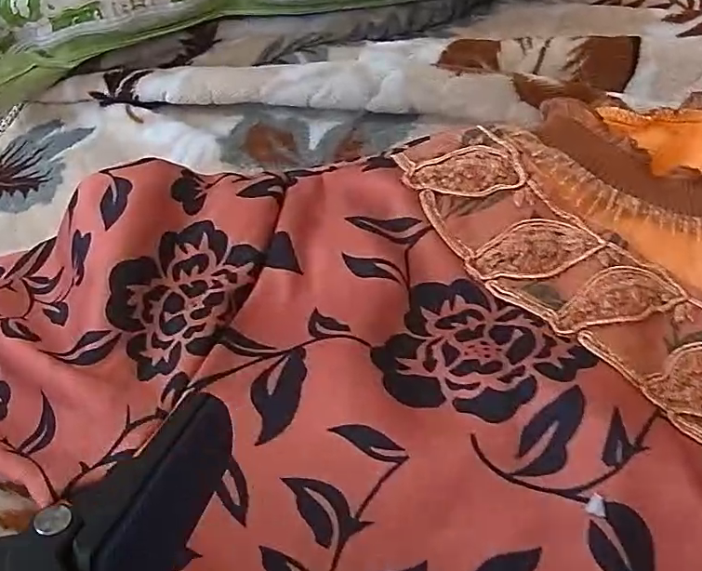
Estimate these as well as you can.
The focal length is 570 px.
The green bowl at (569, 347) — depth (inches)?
not visible
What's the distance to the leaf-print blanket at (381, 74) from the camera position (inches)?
11.9 inches
